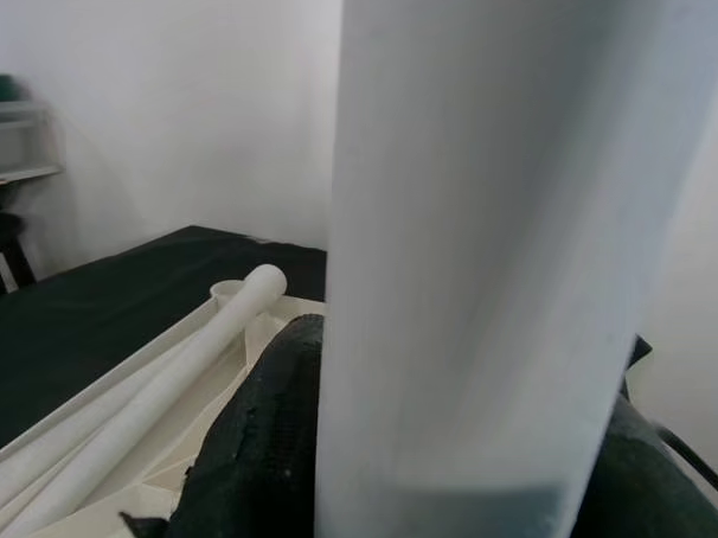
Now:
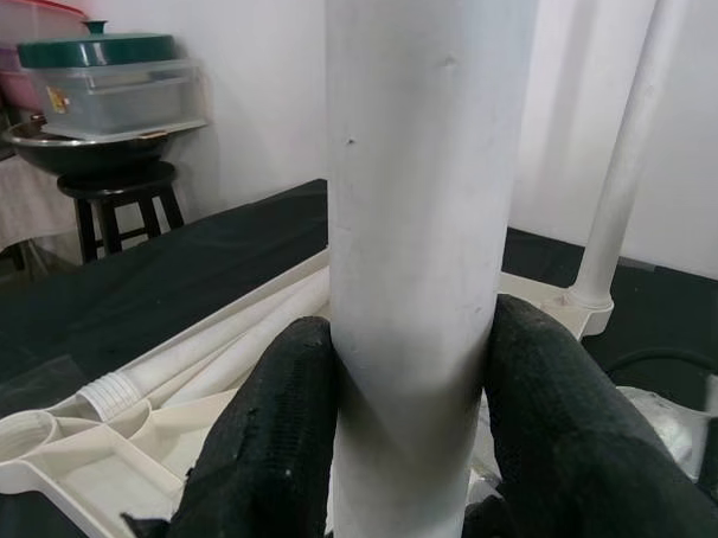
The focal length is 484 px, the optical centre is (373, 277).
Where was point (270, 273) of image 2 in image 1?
[132, 333]
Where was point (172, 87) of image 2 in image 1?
[12, 131]
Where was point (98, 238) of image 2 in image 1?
out of view
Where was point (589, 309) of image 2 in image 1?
hidden
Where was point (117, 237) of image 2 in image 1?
out of view
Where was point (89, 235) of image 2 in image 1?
out of view
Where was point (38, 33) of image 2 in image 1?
out of view
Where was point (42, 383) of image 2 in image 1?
out of view
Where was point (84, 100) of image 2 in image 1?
out of view
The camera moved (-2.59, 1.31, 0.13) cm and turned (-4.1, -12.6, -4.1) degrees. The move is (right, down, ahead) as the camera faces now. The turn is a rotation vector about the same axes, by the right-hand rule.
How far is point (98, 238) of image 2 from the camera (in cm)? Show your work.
In image 1: out of view, so can't triangulate
Estimated depth ≈ 111.0 cm
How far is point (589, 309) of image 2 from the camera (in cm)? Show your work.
In image 1: hidden, so can't triangulate
Estimated depth ≈ 52.3 cm
